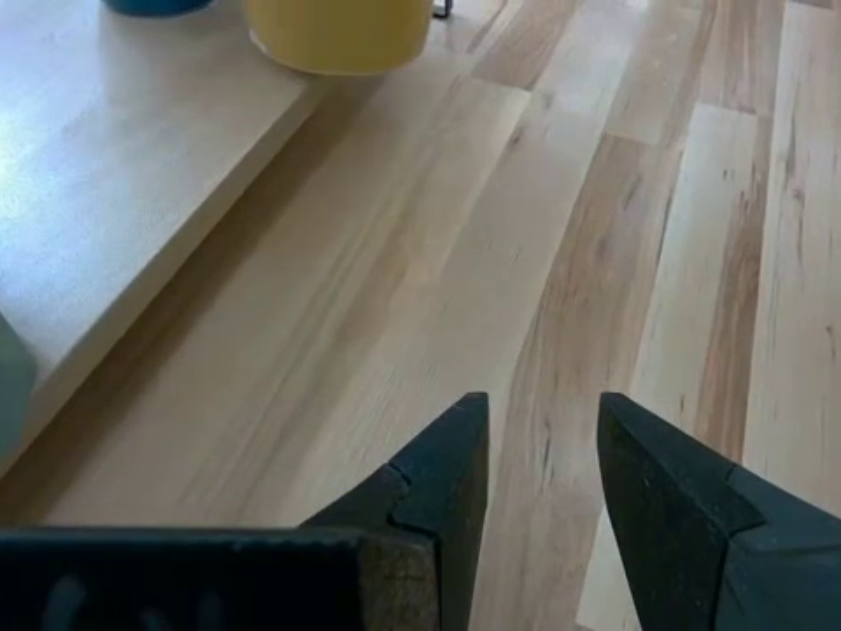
What vertical jog, in the gripper's frame, puts the fingertips in line with the yellow-patterned mug? Reply in plain English.

In the gripper's frame, the yellow-patterned mug sits relative to its pointing line, up or down, at 3.3 inches up.

Tool tip moves 8 inches along its heading. Still short of the yellow-patterned mug afterwards? (yes/no)

no

Lateral offset direction of the yellow-patterned mug relative to the TCP: left or right? Reply in plain English.

With the gripper as reference, the yellow-patterned mug sits to the left.

